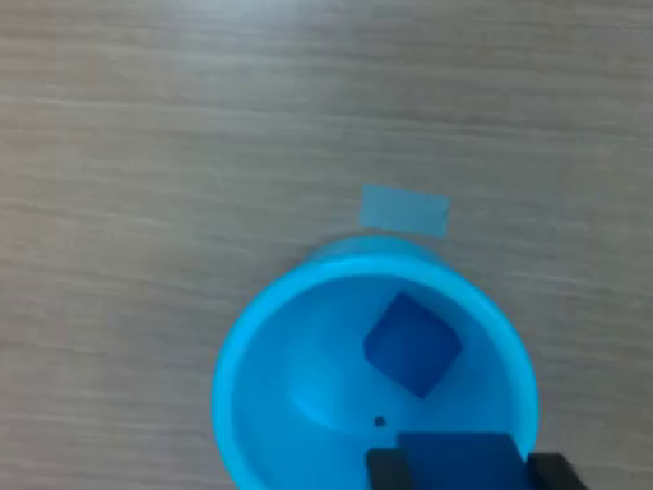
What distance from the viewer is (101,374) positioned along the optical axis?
12.72 inches

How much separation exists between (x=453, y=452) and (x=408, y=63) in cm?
16.5

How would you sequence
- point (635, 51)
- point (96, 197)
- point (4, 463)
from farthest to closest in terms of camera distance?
1. point (4, 463)
2. point (96, 197)
3. point (635, 51)

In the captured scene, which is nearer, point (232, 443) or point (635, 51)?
point (232, 443)

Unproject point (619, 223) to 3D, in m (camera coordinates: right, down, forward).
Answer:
(0.110, -0.008, 0.297)

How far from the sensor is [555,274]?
0.302 meters

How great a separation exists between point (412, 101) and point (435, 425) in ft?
0.404

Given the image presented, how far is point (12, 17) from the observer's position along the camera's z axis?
29.4cm

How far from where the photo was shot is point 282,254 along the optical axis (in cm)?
30.7

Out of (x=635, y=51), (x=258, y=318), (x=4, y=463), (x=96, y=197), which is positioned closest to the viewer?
(x=258, y=318)

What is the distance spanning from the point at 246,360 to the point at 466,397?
8.4 cm

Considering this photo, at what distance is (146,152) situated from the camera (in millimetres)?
302

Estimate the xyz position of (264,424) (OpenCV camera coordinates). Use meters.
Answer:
(-0.022, 0.063, 0.275)

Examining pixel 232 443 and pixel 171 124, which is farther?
pixel 171 124

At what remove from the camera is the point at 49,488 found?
33.6 centimetres

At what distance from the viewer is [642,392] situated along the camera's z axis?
310 mm

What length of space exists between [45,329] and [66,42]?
116 millimetres

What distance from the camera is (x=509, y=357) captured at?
0.233 metres

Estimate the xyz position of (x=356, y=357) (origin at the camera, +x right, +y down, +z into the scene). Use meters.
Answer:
(0.012, 0.044, 0.308)

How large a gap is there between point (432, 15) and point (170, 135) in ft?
0.356

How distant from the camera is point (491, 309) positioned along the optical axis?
230mm

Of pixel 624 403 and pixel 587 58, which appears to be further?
pixel 624 403

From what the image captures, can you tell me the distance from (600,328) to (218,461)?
0.535ft
